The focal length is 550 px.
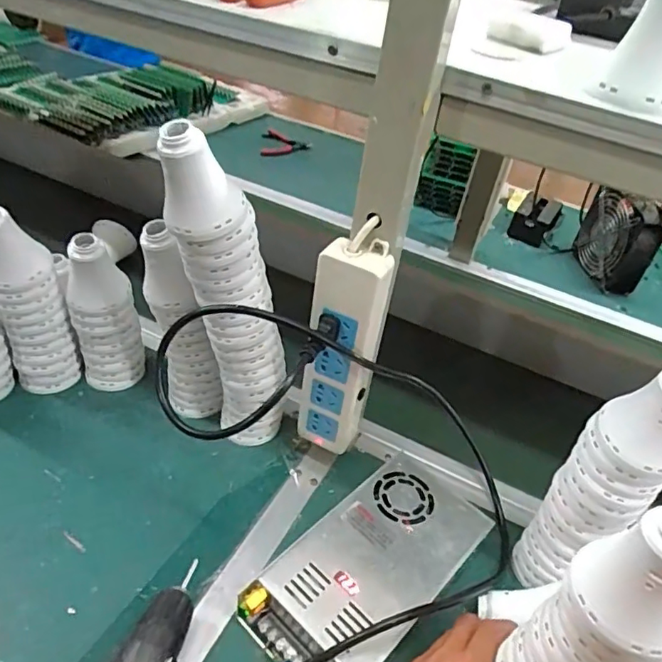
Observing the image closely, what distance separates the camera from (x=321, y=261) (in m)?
0.456

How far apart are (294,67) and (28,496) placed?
460 millimetres

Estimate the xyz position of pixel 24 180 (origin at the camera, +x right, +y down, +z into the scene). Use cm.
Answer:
(-58.4, -28.7, 106.8)

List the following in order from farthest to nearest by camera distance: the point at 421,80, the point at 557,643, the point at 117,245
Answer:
the point at 117,245 > the point at 421,80 > the point at 557,643

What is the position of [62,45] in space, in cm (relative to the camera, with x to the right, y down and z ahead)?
(-76.7, -81.6, 160.8)

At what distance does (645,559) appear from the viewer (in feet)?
0.890

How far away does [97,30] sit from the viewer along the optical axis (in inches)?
19.64

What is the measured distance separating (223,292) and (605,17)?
0.478 meters

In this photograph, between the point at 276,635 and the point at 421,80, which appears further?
the point at 276,635

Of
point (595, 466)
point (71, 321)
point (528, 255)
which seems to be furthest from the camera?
point (528, 255)

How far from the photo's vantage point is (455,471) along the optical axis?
2.018ft

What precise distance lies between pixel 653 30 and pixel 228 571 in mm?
524

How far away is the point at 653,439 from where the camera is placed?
37.4 centimetres

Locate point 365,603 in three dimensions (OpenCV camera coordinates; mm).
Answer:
(28, 220, 442)

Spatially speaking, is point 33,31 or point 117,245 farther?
point 33,31

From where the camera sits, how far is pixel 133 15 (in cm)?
49.4

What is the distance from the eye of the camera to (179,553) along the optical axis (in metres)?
0.501

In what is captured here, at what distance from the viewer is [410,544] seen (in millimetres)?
488

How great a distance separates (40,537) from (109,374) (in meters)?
0.195

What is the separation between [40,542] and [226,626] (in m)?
0.188

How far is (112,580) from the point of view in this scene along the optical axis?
1.568 ft

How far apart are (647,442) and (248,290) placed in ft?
1.094

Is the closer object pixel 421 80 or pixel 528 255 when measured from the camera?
pixel 421 80
